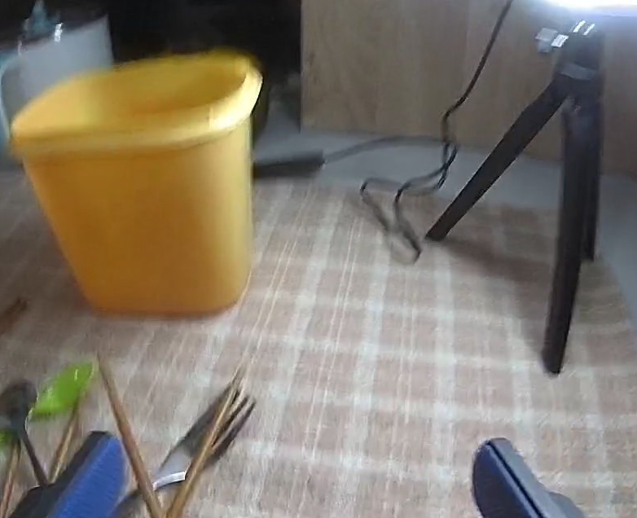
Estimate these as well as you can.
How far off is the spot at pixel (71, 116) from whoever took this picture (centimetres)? It's 30.4 centimetres away.
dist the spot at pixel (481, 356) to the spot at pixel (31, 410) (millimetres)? ~279 millimetres
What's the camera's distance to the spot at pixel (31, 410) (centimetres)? Its depth is about 25.5 centimetres.
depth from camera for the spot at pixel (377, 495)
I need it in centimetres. 22.8 centimetres or so.
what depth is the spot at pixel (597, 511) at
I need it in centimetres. The depth is 21.1 centimetres.
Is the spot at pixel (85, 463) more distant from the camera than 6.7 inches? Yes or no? no
